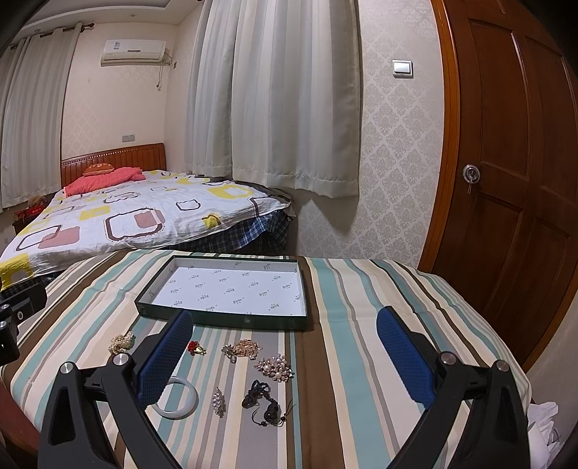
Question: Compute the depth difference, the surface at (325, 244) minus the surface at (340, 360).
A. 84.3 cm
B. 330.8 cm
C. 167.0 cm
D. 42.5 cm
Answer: A. 84.3 cm

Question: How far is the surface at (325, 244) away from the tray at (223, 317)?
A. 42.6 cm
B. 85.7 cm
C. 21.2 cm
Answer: B. 85.7 cm

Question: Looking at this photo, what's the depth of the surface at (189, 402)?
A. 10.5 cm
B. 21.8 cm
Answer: B. 21.8 cm

